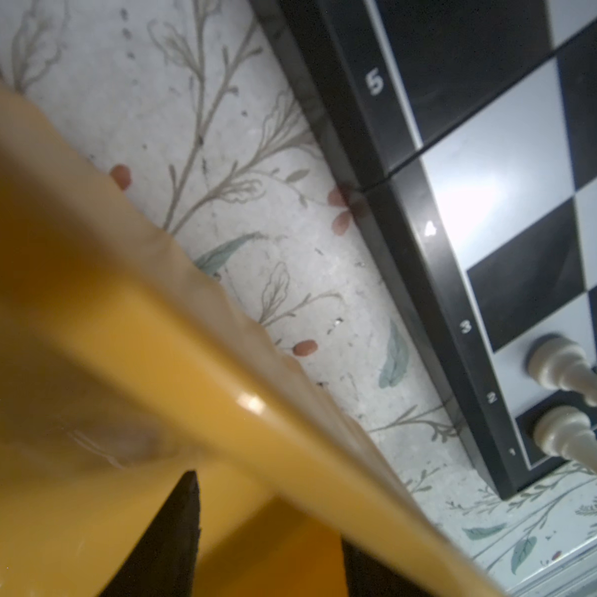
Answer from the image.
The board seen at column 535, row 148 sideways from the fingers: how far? Right by 0.063 m.
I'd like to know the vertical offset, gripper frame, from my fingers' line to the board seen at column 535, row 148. Up by 0.082 m.
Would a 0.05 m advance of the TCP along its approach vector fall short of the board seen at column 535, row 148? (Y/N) N.
